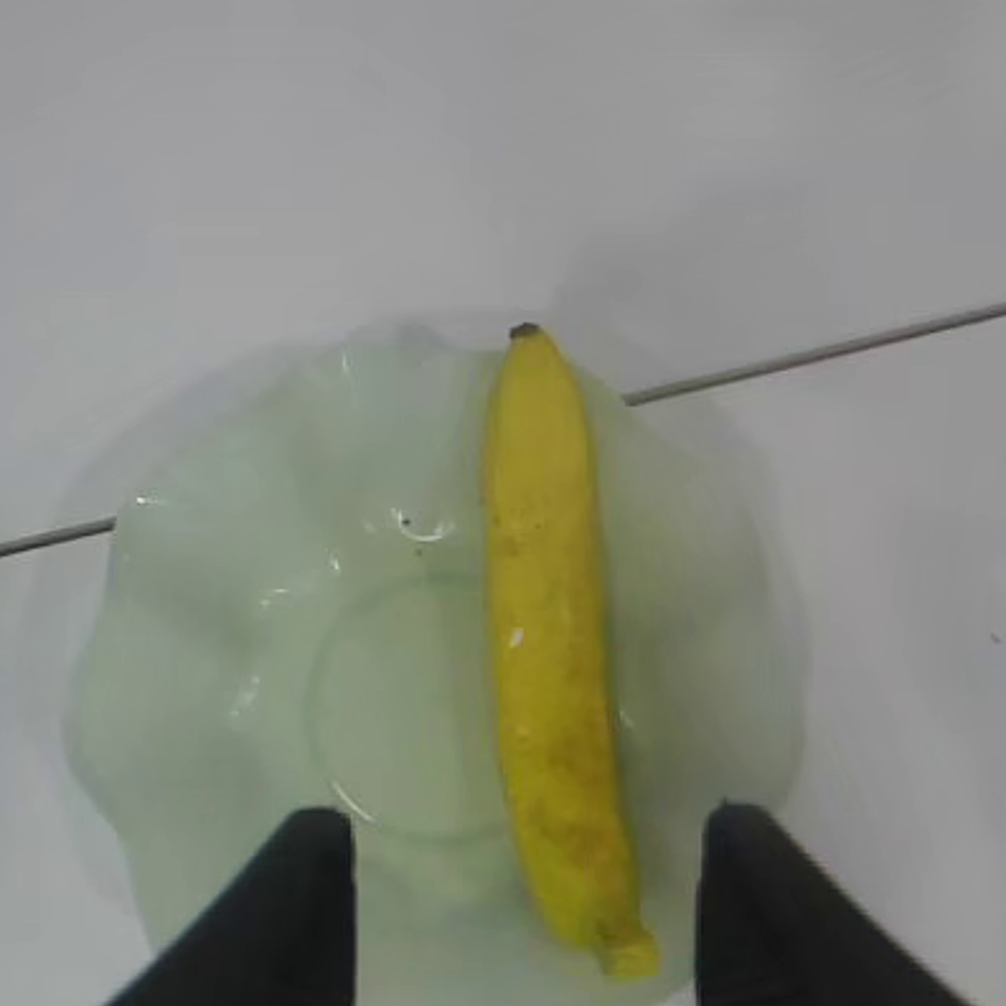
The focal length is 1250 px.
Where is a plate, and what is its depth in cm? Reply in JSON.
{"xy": [199, 735], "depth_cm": 39.4}
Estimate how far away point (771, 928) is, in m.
0.093
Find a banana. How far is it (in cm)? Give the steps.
Position in the image: (557, 661)
Opposite edges: (511, 332), (591, 954)
Size in pixels = √((591 − 511)² + (954 − 332)²) = 627 px
Actual size ≈ 19.1 cm
Distance = focal length × actual size / size in pixels = 1250 × 19.1 / 627 = 38.1 cm
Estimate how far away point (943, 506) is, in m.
0.448
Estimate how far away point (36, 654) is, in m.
0.428
